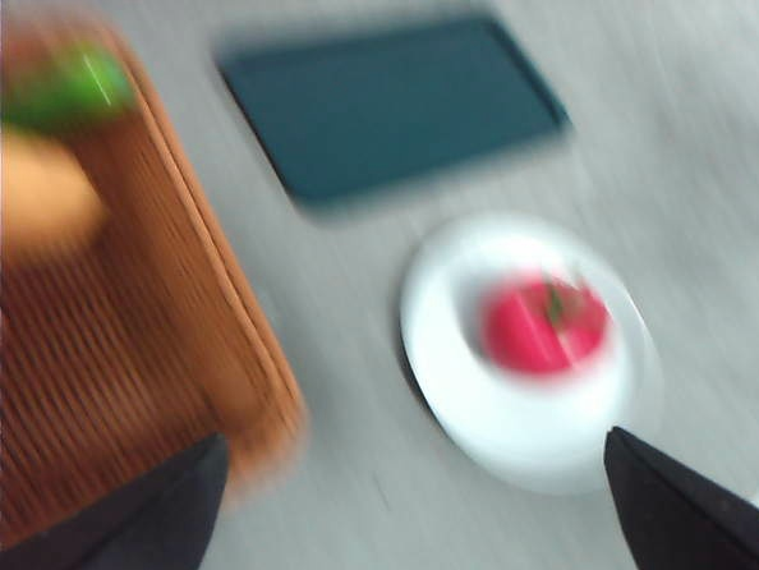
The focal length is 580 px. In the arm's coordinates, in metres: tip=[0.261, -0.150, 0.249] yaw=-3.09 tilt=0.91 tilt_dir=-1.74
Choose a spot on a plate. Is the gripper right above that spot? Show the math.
Plate: at (460, 382)
Spot straight below the gripper: (309, 565)
Offset right in the image ≈ 0.089 m
Offset up in the image ≈ 0.113 m
Image right, in the arm's axes = (cos(yaw), sin(yaw)) = (cos(-3.09), sin(-3.09)) = (-0.999, -0.052)
Image up, in the arm's axes = (-sin(yaw), cos(yaw)) = (0.052, -0.999)
Move = offset right · image right + offset up · image up = 0.089 · (-0.999, -0.052) + 0.113 · (0.052, -0.999) = (-0.083, -0.118) m
Goal = tip + move = (0.261, -0.150) + (-0.083, -0.118) = (0.178, -0.268) m
Distance to move = √((-0.083)² + (-0.118)²) = 0.144 m
Lined up (within 0.02 m)? 0.144 ≥ 0.02, so no
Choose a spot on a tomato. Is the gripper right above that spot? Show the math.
Tomato: at (546, 326)
Spot straight below the gripper: (309, 565)
Offset right in the image ≈ 0.126 m
Offset up in the image ≈ 0.132 m
Image right, in the arm's axes = (cos(yaw), sin(yaw)) = (cos(-3.09), sin(-3.09)) = (-0.999, -0.052)
Image up, in the arm's axes = (-sin(yaw), cos(yaw)) = (0.052, -0.999)
Move = offset right · image right + offset up · image up = 0.126 · (-0.999, -0.052) + 0.132 · (0.052, -0.999) = (-0.119, -0.138) m
Goal = tip + move = (0.261, -0.150) + (-0.119, -0.138) = (0.142, -0.288) m
Distance to move = √((-0.119)² + (-0.138)²) = 0.182 m
Lined up (within 0.02 m)? 0.182 ≥ 0.02, so no
